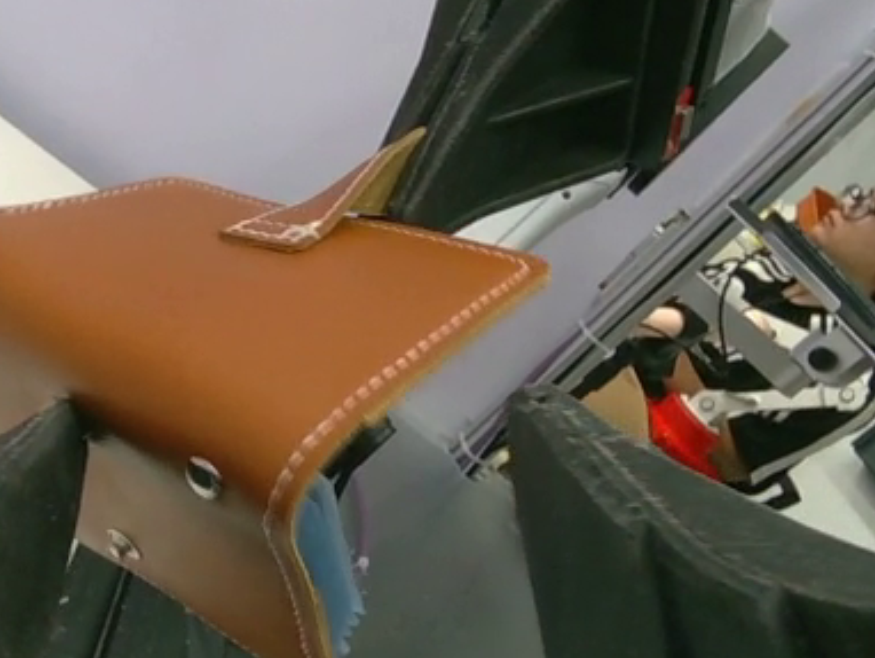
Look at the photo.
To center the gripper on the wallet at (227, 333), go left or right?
left
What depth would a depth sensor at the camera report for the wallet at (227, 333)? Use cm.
14.2
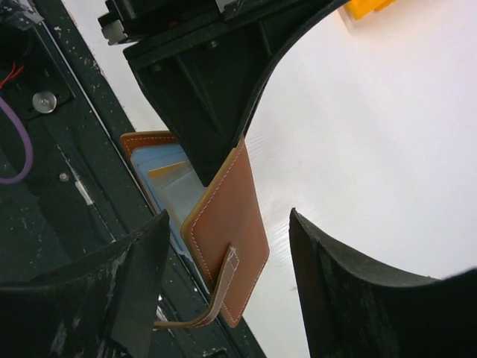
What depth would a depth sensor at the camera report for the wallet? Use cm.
14.8
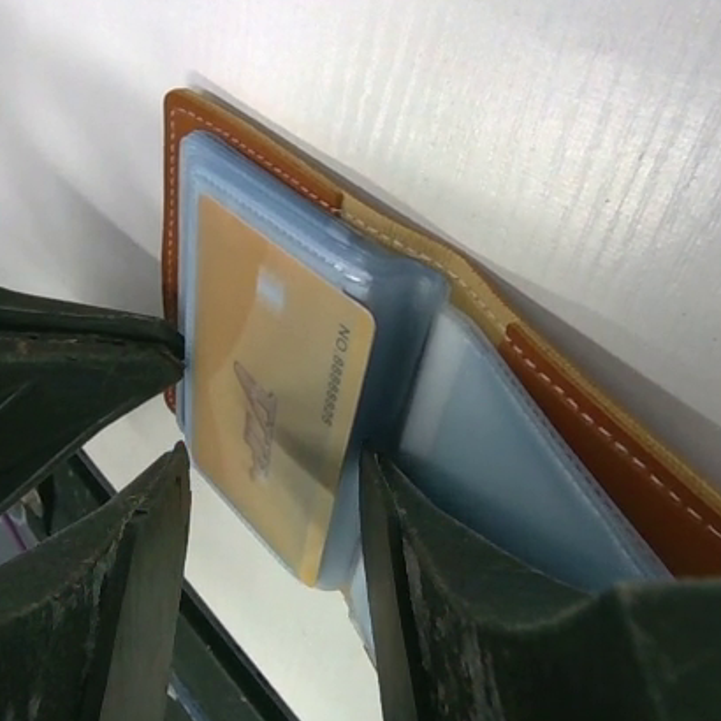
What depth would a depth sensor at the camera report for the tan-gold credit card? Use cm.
14.1
